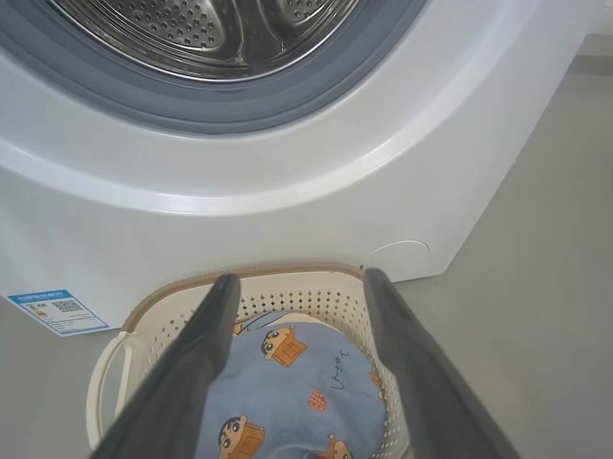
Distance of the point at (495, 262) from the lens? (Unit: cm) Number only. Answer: 53.5
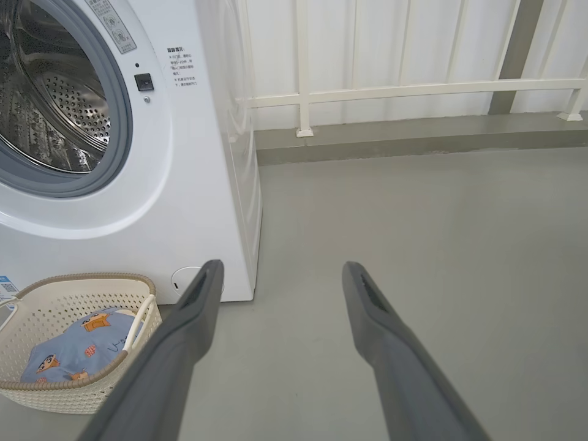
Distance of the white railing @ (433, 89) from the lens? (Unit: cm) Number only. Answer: 114.5
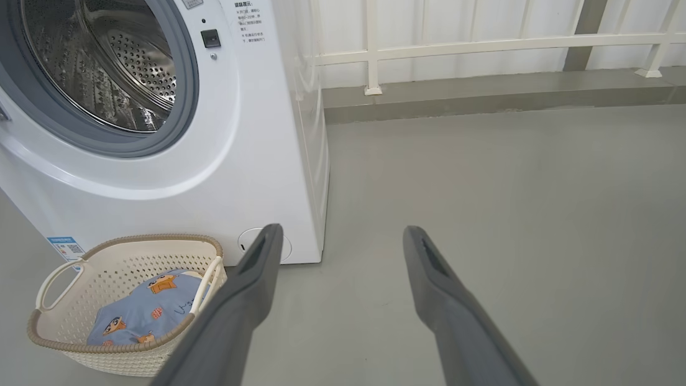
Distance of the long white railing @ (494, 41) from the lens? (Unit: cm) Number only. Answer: 108.4
